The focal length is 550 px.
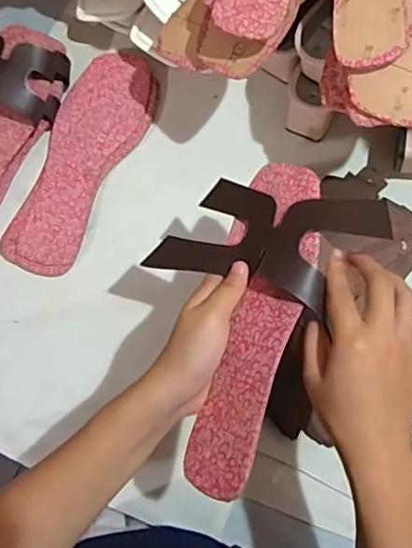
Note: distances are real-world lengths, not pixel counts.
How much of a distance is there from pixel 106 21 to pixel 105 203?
19.5 cm

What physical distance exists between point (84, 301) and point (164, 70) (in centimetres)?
26.8

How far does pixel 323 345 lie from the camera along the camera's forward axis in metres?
0.37

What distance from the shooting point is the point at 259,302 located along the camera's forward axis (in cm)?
39.7

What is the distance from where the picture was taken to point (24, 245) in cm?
57.2

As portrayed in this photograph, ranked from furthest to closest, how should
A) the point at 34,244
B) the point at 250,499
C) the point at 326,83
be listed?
the point at 34,244, the point at 250,499, the point at 326,83

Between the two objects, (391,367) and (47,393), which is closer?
(391,367)

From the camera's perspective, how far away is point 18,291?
1.916 ft

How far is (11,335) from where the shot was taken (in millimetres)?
579

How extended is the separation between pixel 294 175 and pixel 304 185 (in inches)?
0.59

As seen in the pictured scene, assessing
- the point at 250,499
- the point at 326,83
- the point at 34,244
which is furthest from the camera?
the point at 34,244

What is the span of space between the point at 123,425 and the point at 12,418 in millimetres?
228

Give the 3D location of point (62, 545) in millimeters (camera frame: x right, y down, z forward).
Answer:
(-89, 172, 382)

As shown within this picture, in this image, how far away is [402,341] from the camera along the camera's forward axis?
13.86 inches

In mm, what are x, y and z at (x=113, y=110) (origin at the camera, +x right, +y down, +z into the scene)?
(-96, -178, 597)

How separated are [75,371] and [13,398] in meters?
0.06

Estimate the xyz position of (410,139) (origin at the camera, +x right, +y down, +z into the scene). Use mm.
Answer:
(203, -134, 514)

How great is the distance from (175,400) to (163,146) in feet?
1.05

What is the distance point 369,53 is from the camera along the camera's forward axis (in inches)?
16.23

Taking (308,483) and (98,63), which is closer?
(308,483)

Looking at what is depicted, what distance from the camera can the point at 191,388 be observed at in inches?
14.97

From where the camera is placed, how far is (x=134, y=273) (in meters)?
0.58
